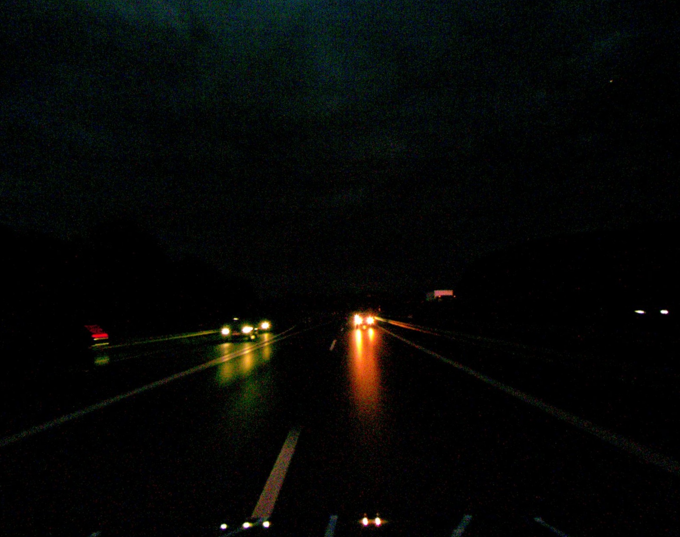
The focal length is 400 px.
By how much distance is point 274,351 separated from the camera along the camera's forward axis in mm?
17349

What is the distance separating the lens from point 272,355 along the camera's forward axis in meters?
16.0

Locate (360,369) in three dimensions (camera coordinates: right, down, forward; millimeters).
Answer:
(600, 2933, 11337)

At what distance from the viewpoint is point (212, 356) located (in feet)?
52.1

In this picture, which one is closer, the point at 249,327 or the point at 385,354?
the point at 385,354

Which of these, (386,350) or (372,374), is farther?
(386,350)

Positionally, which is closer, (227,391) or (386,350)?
(227,391)

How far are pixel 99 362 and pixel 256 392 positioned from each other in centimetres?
469

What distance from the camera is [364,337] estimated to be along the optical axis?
80.8 ft

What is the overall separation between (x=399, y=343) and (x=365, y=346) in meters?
2.08

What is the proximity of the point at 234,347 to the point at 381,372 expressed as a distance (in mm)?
11626

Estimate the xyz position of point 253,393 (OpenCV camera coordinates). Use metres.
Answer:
(-1.83, 2.65, 8.17)

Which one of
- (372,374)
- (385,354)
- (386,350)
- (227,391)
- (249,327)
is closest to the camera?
(227,391)

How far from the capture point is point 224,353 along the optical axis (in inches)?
668

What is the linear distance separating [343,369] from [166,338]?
15487mm

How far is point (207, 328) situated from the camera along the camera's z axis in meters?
36.7

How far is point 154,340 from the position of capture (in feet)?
69.2

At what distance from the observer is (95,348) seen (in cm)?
989

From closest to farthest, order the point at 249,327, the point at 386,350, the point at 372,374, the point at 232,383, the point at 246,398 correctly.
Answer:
the point at 246,398
the point at 232,383
the point at 372,374
the point at 386,350
the point at 249,327

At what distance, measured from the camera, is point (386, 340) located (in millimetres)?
21777

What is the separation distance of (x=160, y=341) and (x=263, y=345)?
5.95 metres

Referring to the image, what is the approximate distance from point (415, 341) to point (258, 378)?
11.2 m

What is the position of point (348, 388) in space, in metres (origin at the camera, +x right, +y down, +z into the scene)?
(0.18, 2.60, 8.43)
